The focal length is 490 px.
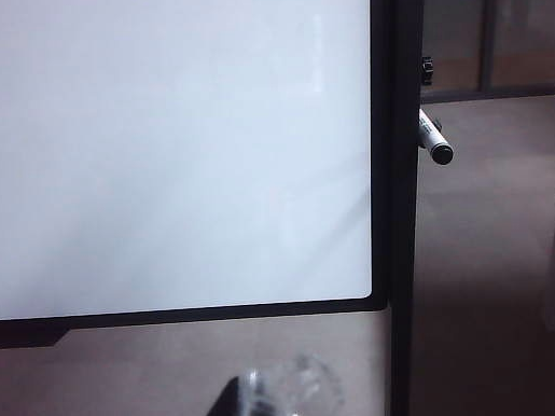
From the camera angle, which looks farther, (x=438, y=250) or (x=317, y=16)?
(x=438, y=250)

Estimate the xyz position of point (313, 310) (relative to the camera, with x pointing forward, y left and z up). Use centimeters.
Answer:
(49.8, -3.6, -10.4)

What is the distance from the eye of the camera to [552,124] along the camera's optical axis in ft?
8.432

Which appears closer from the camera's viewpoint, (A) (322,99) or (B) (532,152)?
(A) (322,99)

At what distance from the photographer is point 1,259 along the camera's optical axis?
470mm

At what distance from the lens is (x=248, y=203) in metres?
0.440

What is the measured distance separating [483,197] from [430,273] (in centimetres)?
56.7

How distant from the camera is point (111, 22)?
371 millimetres

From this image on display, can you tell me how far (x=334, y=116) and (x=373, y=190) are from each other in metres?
0.076

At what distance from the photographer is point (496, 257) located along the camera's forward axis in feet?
5.298

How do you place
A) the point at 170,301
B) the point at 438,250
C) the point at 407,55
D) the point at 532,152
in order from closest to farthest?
1. the point at 407,55
2. the point at 170,301
3. the point at 438,250
4. the point at 532,152

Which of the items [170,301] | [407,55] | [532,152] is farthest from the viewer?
[532,152]

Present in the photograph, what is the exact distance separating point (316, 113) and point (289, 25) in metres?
0.073

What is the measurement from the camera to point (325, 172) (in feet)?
1.397

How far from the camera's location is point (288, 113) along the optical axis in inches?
15.80

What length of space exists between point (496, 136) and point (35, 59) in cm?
250.1

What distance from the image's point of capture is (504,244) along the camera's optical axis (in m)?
1.670

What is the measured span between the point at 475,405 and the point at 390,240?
2.926 ft

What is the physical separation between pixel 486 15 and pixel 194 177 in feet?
9.534

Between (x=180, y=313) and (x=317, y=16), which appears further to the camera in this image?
(x=180, y=313)

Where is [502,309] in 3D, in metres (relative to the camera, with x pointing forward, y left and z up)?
(1.400, -0.645, -0.292)

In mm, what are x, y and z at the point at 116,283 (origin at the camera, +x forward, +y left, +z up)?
(483, 155, -73)

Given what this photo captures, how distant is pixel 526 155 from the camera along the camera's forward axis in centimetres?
226.3
